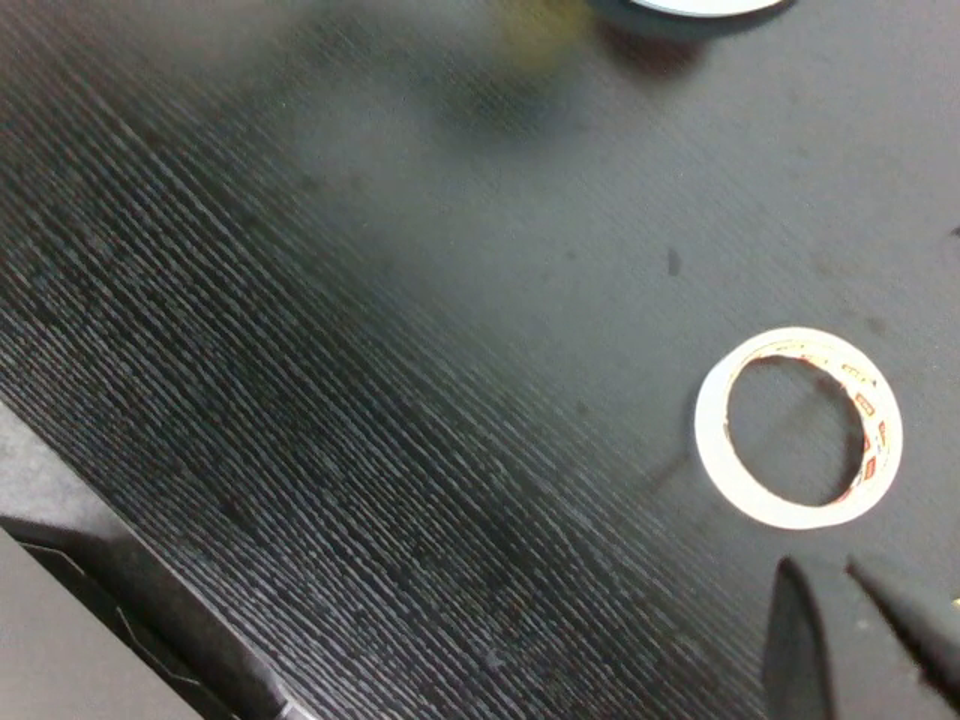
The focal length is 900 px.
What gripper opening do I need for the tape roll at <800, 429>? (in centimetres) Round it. 9
